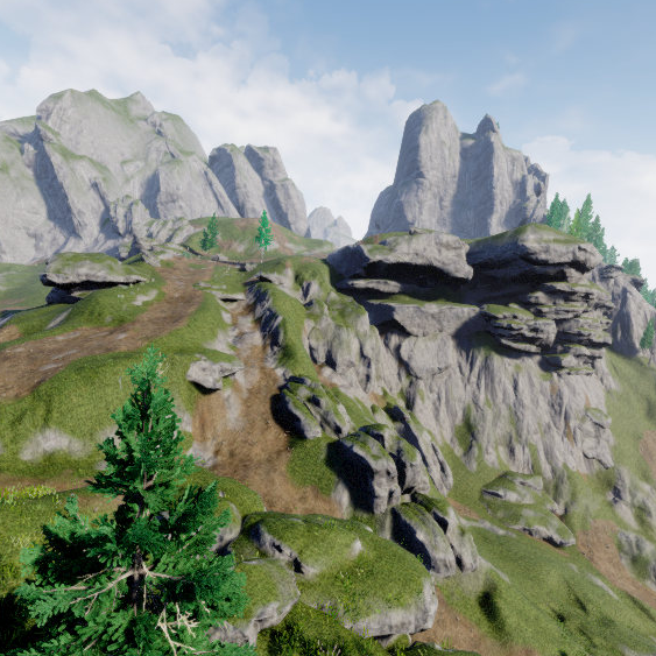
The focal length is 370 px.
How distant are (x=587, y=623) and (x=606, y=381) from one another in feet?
159

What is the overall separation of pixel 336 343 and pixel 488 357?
28637 mm

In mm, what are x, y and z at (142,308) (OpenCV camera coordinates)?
(-23485, -2581, 46811)

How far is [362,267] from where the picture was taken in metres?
66.8

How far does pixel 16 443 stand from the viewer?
26671mm

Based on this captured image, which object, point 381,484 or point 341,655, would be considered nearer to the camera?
point 341,655

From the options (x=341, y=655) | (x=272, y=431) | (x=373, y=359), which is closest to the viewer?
(x=341, y=655)

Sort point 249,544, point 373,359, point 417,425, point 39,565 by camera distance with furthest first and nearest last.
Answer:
point 373,359 → point 417,425 → point 249,544 → point 39,565

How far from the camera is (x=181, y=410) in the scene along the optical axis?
3347 centimetres

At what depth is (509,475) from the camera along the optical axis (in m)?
57.4

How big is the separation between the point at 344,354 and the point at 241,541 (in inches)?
1487

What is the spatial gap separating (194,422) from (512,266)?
194 ft

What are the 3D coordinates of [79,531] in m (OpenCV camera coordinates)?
(-4.98, 4.07, 7.61)

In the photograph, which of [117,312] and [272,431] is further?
[117,312]

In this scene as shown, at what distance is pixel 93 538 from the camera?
7.20 m

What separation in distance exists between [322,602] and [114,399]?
22.6 m

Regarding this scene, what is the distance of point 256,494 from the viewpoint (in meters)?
23.4

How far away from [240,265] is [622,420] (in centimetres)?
7703

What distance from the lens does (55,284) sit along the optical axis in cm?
5153

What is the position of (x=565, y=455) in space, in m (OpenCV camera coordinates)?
(38.13, 20.25, 61.46)

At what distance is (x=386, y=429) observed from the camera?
33.6 meters

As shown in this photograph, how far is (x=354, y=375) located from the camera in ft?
184

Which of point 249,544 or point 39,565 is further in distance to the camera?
point 249,544
